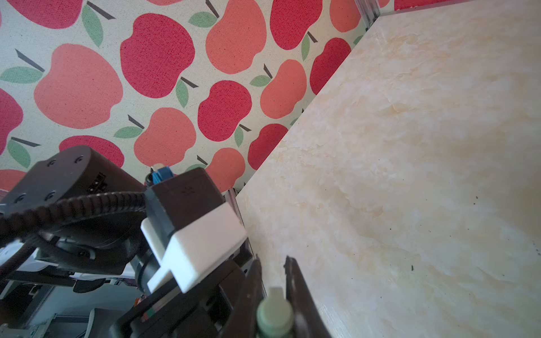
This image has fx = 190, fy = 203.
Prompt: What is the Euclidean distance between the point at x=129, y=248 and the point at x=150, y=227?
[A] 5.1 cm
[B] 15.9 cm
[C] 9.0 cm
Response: [C] 9.0 cm

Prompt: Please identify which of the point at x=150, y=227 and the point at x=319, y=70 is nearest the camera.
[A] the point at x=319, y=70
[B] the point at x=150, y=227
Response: [B] the point at x=150, y=227

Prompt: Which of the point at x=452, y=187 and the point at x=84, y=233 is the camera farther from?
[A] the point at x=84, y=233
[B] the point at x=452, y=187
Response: [B] the point at x=452, y=187

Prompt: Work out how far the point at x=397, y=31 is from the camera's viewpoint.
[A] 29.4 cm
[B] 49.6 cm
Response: [B] 49.6 cm

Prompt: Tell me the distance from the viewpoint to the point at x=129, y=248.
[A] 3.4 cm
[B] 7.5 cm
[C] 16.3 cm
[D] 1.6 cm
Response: [C] 16.3 cm

